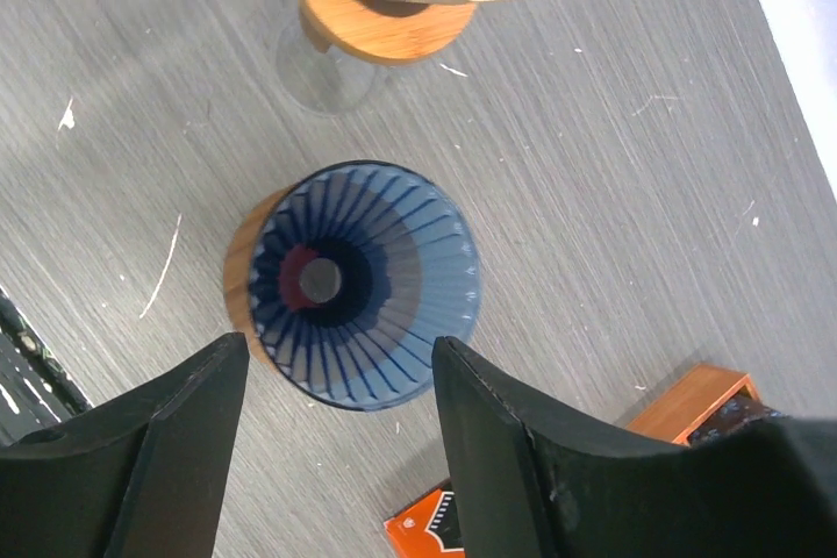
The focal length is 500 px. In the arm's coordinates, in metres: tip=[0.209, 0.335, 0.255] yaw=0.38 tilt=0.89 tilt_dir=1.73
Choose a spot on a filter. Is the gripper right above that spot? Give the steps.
Filter: pixel (362, 287)
Where the gripper would land: (295, 324)
Offset right in the image ≈ 0.037 m
Offset up in the image ≈ 0.017 m
Image right, in the arm's axes = (cos(yaw), sin(yaw)) = (cos(0.38), sin(0.38)) = (0.929, 0.371)
Image up, in the arm's axes = (-sin(yaw), cos(yaw)) = (-0.371, 0.929)
Move = offset right · image right + offset up · image up = 0.037 · (0.929, 0.371) + 0.017 · (-0.371, 0.929) = (0.028, 0.030) m
New position = tip + move = (0.209, 0.335) + (0.028, 0.030) = (0.237, 0.365) m
Distance to move = √(0.028² + 0.030²) = 0.041 m
Lined up (within 0.02 m)? 0.041 ≥ 0.02, so no
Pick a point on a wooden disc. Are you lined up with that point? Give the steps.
Wooden disc: pixel (388, 40)
Where the gripper would land: (295, 324)
Offset right in the image ≈ 0.049 m
Offset up in the image ≈ 0.138 m
Image right, in the arm's axes = (cos(yaw), sin(yaw)) = (cos(0.38), sin(0.38)) = (0.929, 0.371)
Image up, in the arm's axes = (-sin(yaw), cos(yaw)) = (-0.371, 0.929)
Move = offset right · image right + offset up · image up = 0.049 · (0.929, 0.371) + 0.138 · (-0.371, 0.929) = (-0.006, 0.146) m
New position = tip + move = (0.209, 0.335) + (-0.006, 0.146) = (0.203, 0.481) m
Distance to move = √((-0.006)² + 0.146²) = 0.146 m
Lined up (within 0.02 m)? 0.146 ≥ 0.02, so no
